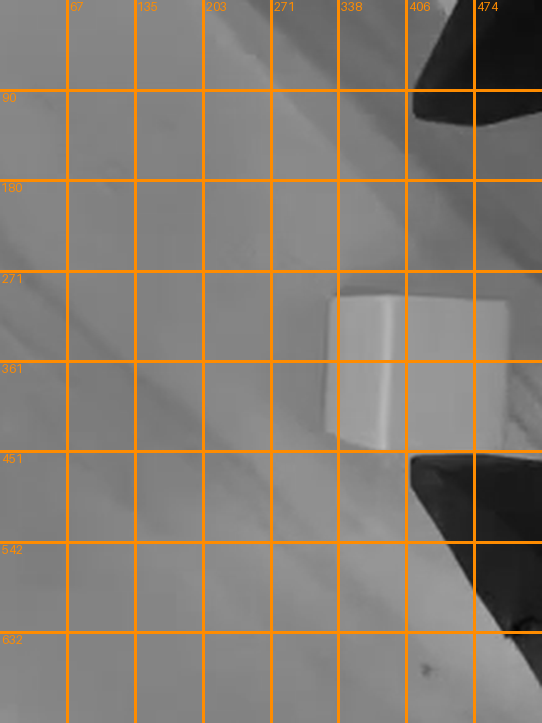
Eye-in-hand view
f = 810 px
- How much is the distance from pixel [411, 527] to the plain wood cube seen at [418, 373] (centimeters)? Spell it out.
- five centimetres
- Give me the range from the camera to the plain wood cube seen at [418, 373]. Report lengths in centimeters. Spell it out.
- sixteen centimetres
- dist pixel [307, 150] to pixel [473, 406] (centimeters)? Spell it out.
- seven centimetres
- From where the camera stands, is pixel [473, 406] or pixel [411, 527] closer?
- pixel [473, 406]
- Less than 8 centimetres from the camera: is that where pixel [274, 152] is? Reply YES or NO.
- NO
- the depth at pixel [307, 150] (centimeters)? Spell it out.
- eighteen centimetres
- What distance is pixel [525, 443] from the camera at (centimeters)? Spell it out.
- twenty centimetres
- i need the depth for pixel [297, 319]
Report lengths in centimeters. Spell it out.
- eighteen centimetres
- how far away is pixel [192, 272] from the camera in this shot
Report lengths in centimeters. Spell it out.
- seventeen centimetres
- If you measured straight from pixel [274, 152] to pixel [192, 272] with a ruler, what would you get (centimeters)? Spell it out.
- three centimetres
